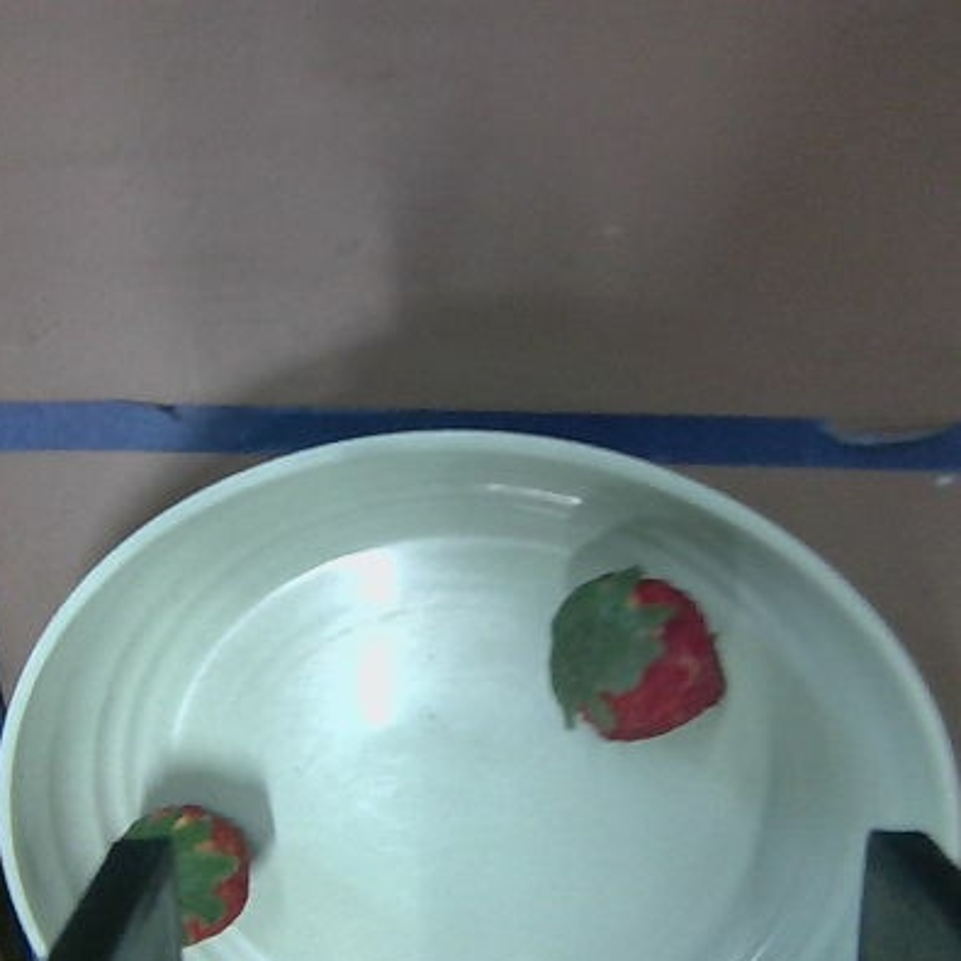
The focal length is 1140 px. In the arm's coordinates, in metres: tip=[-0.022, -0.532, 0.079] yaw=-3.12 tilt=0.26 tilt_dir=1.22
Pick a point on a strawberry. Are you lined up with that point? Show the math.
Strawberry: at (636, 658)
Going straight down, the gripper lands at: (534, 618)
Offset right in the picture ≈ 0.019 m
Offset up in the picture ≈ 0.003 m
Picture right, in the arm's axes = (cos(yaw), sin(yaw)) = (cos(-3.12), sin(-3.12)) = (-1.000, -0.022)
Picture up, in the arm's axes = (-sin(yaw), cos(yaw)) = (0.022, -1.000)
Move = offset right × picture right + offset up × picture up = 0.019 × (-1.000, -0.022) + 0.003 × (0.022, -1.000) = (-0.019, -0.003) m
Goal = tip + move = (-0.022, -0.532) + (-0.019, -0.003) = (-0.041, -0.535) m
Distance to move = √((-0.019)² + (-0.003)²) = 0.019 m
Lined up (within 0.02 m)? 0.019 < 0.02, so yes
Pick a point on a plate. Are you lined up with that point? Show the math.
Plate: at (531, 942)
Going straight down, the gripper lands at: (534, 618)
Offset right in the picture ≈ 0.000 m
Offset up in the picture ≈ -0.086 m
Picture right, in the arm's axes = (cos(yaw), sin(yaw)) = (cos(-3.12), sin(-3.12)) = (-1.000, -0.022)
Picture up, in the arm's axes = (-sin(yaw), cos(yaw)) = (0.022, -1.000)
Move = offset right × picture right + offset up × picture up = 0.000 × (-1.000, -0.022) + (-0.086) × (0.022, -1.000) = (-0.002, 0.086) m
Goal = tip + move = (-0.022, -0.532) + (-0.002, 0.086) = (-0.024, -0.446) m
Distance to move = √((-0.002)² + 0.086²) = 0.086 m
Lined up (within 0.02 m)? 0.086 ≥ 0.02, so no
